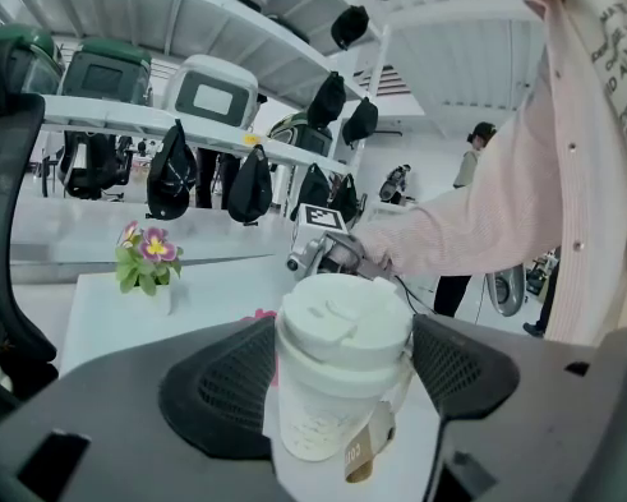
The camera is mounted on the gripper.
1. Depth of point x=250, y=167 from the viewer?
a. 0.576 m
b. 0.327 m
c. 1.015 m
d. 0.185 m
a. 0.576 m
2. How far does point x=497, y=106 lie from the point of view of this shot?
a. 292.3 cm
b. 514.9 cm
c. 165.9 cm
c. 165.9 cm
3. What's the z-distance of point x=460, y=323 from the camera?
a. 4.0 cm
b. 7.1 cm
b. 7.1 cm
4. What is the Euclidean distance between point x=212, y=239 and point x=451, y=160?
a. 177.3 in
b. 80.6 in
a. 177.3 in
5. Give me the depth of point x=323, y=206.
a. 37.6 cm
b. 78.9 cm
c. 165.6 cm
b. 78.9 cm
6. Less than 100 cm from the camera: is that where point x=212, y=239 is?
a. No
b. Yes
b. Yes
